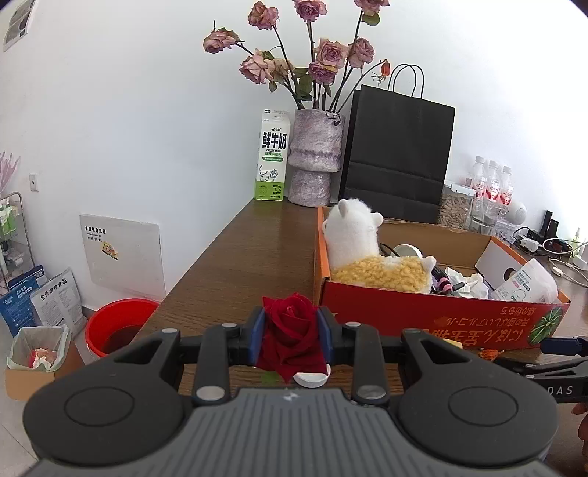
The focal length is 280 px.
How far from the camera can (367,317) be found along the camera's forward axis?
213 mm

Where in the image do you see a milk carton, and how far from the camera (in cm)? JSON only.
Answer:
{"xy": [272, 158], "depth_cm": 65.7}

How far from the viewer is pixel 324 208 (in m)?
0.412

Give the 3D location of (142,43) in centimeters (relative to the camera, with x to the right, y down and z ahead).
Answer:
(-49.9, -67.5, 62.7)

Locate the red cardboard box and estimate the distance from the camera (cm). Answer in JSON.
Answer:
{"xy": [434, 319], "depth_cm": 21.1}

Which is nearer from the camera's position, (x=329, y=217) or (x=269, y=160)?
(x=329, y=217)

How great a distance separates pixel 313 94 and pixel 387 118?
18.7 centimetres

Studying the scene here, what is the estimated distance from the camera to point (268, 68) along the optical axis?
473 mm

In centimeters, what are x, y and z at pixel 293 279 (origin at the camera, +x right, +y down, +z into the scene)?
(0.3, 4.3, 35.1)

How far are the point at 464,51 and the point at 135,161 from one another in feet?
3.677

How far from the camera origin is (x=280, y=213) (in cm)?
60.9

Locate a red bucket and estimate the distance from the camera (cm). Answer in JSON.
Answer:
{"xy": [118, 327], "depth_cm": 89.2}

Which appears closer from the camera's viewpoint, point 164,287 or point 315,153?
point 315,153

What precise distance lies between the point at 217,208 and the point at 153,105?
0.412 meters

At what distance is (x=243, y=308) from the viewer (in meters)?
0.281

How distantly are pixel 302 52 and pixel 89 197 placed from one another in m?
0.926

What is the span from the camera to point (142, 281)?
96.4 cm

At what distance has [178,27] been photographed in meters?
0.606

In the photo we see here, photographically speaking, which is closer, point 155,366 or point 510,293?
point 155,366

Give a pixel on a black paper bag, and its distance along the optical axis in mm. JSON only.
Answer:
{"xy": [397, 154], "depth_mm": 611}

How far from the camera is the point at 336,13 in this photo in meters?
0.565
